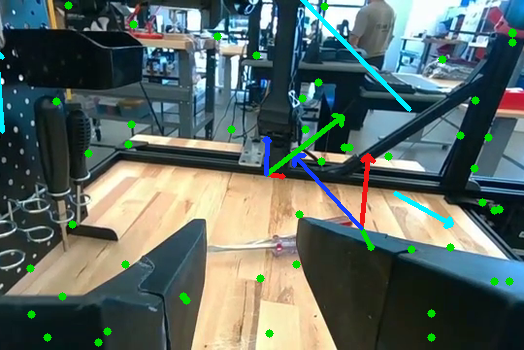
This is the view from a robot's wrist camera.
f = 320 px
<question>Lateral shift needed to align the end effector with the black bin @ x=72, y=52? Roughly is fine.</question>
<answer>Should be 16 cm left.</answer>
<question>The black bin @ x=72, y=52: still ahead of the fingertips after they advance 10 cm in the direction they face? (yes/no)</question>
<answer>yes</answer>
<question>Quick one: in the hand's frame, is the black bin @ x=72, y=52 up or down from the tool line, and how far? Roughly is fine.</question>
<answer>Jog 7 cm up.</answer>
